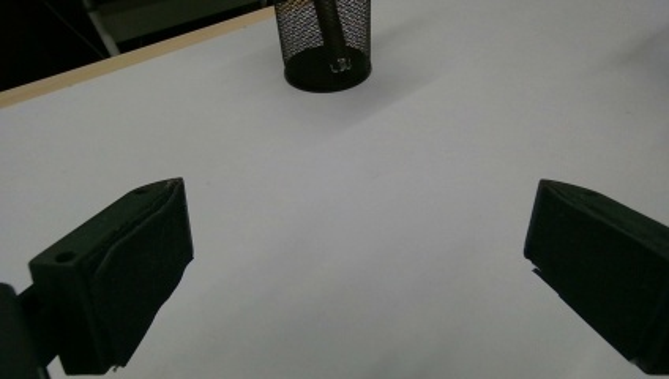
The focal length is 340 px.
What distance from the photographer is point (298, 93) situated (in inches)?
11.75

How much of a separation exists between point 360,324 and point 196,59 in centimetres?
32.8

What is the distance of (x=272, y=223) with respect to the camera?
198 millimetres

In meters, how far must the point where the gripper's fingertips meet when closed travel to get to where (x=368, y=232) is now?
0.080

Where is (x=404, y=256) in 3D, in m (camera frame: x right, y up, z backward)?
(0.037, -0.035, -0.178)

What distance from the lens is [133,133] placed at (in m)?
0.269

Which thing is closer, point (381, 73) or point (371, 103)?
point (371, 103)

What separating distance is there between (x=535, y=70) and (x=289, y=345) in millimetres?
313

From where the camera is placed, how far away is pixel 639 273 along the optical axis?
63mm

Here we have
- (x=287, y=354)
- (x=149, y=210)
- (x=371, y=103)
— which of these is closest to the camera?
(x=149, y=210)

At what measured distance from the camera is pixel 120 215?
0.072m

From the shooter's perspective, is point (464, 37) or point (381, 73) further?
point (464, 37)

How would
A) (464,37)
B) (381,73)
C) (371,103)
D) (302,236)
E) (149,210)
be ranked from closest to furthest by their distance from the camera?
(149,210)
(302,236)
(371,103)
(381,73)
(464,37)

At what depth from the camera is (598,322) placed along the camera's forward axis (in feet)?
0.237

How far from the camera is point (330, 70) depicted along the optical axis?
0.938ft

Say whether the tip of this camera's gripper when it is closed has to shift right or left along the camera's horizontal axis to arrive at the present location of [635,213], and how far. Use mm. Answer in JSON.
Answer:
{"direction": "right", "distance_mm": 54}

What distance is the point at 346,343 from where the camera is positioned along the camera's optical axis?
14.8 centimetres

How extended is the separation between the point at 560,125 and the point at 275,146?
0.689 feet

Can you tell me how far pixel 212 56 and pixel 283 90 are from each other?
0.117 meters

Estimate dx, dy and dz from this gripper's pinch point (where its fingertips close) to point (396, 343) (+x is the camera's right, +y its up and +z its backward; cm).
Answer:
(1.7, -6.0, -3.5)

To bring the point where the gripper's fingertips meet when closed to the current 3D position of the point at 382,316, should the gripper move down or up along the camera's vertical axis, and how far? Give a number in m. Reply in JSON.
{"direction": "down", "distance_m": 0.052}

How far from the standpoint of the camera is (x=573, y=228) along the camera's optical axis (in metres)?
0.077

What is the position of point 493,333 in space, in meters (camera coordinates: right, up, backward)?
(0.070, -0.063, -0.148)

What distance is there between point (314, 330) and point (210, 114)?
20.3 cm

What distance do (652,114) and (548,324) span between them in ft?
0.694

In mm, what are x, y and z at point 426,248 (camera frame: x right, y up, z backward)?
(50, -32, -181)

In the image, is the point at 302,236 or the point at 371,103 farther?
the point at 371,103
